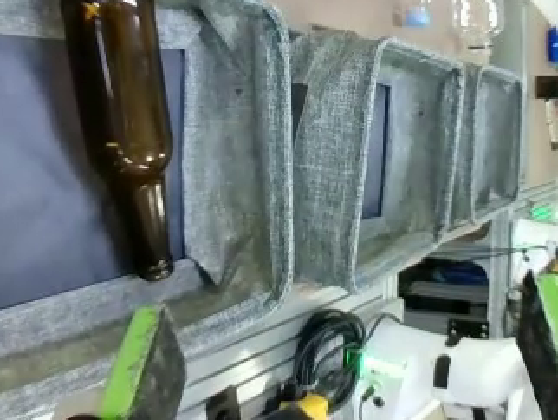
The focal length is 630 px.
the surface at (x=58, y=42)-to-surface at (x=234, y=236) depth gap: 12.5 cm
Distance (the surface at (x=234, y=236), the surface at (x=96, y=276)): 12.0 cm
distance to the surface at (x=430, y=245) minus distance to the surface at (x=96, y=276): 30.7 cm
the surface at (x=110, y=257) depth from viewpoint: 41.4 cm
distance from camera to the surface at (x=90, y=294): 39.7 cm
